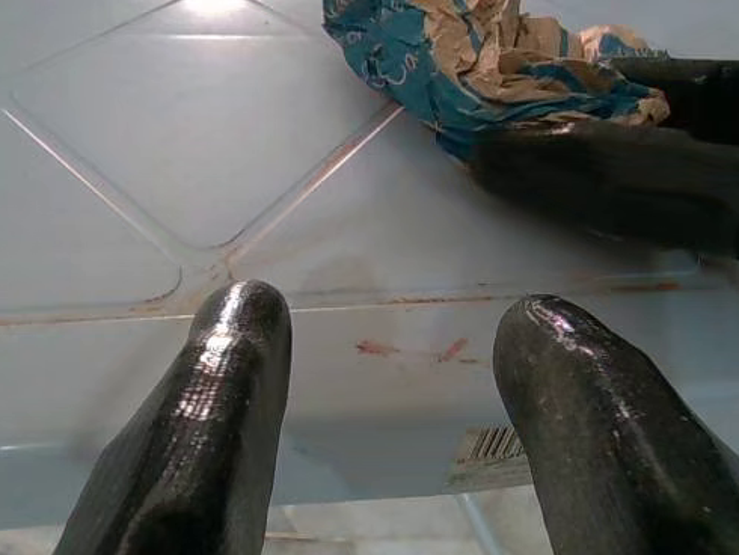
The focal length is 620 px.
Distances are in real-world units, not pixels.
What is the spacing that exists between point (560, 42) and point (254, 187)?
10.8 cm

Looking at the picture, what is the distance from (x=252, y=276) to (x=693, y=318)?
4.10 inches

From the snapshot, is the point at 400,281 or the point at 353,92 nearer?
the point at 400,281

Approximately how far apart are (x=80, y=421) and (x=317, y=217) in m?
0.075

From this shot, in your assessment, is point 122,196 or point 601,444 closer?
point 601,444

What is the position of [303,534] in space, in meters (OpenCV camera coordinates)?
(-0.092, 0.360, 0.864)

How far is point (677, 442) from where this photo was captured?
0.215 feet

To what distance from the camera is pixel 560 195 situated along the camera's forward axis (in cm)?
15.4

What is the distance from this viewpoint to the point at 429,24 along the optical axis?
18.2 cm

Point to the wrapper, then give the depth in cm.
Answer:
(466, 45), 17.8 cm

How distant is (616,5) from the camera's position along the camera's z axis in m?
0.263

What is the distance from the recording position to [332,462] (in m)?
0.133

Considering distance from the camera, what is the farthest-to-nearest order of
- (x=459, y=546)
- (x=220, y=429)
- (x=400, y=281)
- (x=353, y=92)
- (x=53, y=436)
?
(x=459, y=546) > (x=353, y=92) > (x=400, y=281) > (x=53, y=436) > (x=220, y=429)

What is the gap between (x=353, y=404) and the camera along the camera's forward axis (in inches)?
5.03

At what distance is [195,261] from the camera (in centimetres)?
14.7

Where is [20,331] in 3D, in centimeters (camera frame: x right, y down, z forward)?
(-7.5, 1.1, 12.9)

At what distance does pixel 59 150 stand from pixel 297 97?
7.4 centimetres

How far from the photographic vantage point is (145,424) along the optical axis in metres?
0.065
